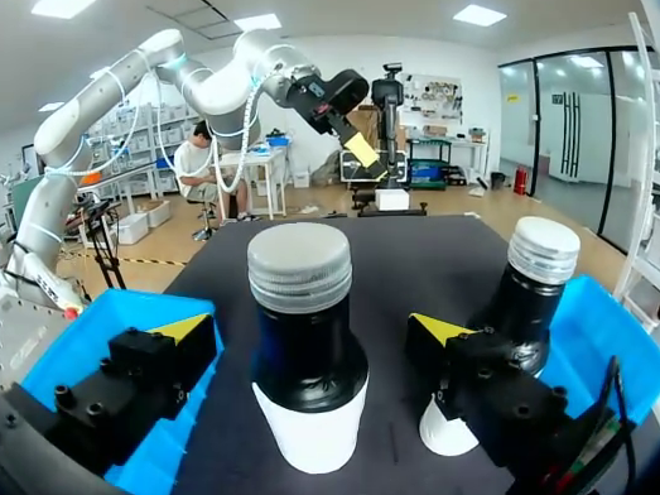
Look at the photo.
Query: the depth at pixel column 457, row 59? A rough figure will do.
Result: ~11ft
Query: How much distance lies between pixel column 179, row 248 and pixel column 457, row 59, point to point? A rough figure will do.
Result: ~16ft
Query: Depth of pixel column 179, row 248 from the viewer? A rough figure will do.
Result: ~7ft
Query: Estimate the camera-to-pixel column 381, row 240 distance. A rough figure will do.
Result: ~2ft
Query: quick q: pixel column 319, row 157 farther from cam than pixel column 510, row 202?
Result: yep
